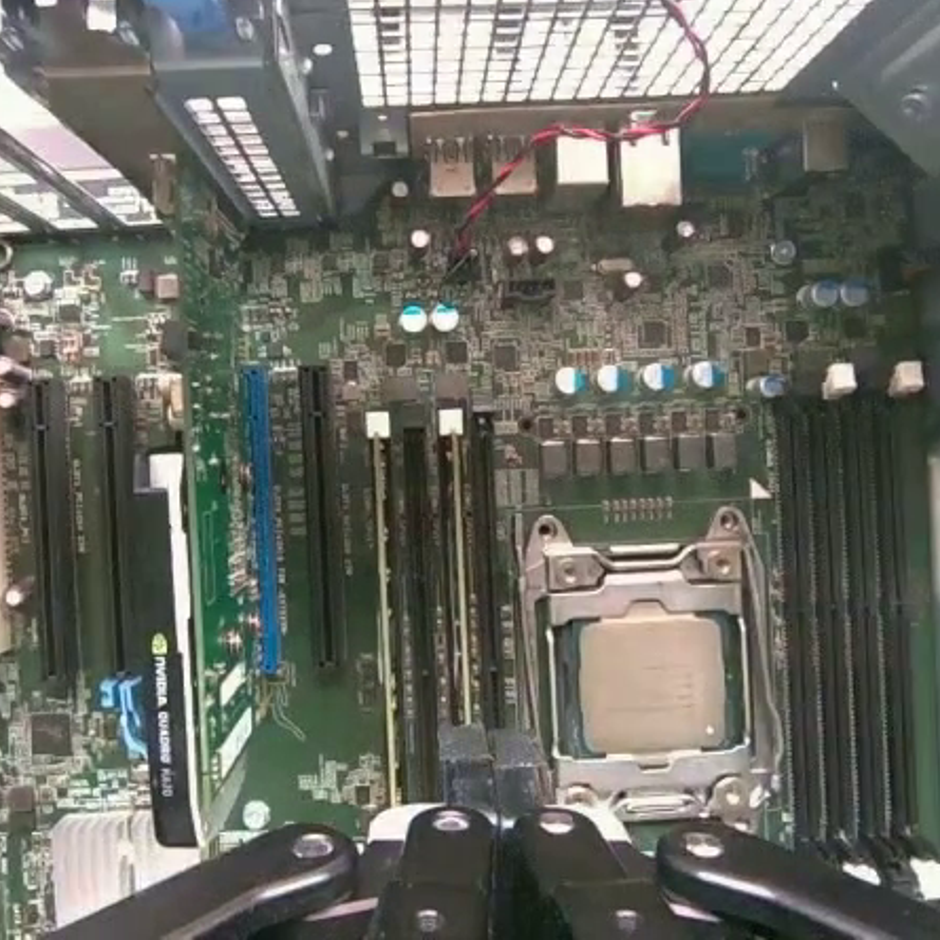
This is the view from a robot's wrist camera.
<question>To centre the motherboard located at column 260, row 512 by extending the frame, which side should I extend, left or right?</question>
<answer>left</answer>
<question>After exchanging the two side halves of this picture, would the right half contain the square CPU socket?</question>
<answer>no</answer>
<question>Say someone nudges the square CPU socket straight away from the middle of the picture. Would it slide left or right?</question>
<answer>right</answer>
